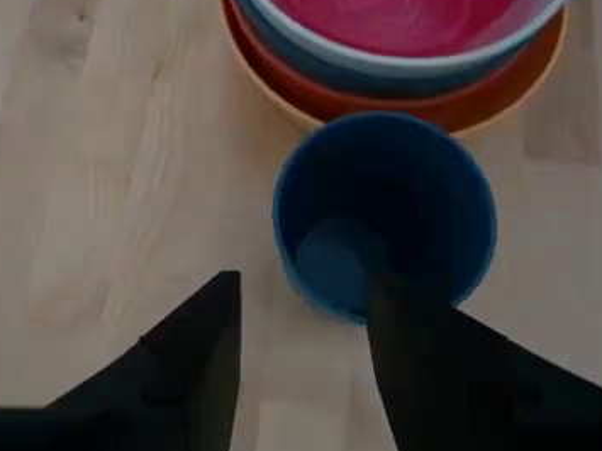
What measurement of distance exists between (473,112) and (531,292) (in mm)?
111

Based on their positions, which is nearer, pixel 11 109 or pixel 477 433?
pixel 477 433

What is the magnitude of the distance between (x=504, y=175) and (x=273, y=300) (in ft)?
0.482

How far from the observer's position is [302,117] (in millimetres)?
243

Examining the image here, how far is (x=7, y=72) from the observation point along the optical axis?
1.014 ft

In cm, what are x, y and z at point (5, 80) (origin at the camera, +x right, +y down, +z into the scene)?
(-17.5, -8.6, 30.7)

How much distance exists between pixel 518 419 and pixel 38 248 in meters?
0.276

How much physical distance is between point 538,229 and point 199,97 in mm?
202

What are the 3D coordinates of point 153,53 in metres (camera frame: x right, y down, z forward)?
(-0.089, -0.104, 0.320)

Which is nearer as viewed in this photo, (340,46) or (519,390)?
(519,390)

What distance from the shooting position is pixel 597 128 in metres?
0.329

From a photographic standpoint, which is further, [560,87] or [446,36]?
[560,87]

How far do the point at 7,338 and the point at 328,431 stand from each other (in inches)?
6.60

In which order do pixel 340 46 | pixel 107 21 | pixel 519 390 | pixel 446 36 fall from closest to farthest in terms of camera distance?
1. pixel 519 390
2. pixel 340 46
3. pixel 446 36
4. pixel 107 21

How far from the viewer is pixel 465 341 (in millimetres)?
77

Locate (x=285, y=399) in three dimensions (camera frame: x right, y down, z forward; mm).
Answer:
(-8, 85, 273)

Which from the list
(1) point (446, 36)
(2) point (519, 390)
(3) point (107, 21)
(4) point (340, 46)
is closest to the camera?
(2) point (519, 390)

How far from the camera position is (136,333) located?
0.904 ft

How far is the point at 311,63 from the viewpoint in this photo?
220 millimetres

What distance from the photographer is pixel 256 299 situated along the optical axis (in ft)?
0.936

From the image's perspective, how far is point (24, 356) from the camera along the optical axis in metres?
0.267

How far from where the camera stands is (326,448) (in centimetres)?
26.9

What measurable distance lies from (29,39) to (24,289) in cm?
15.3
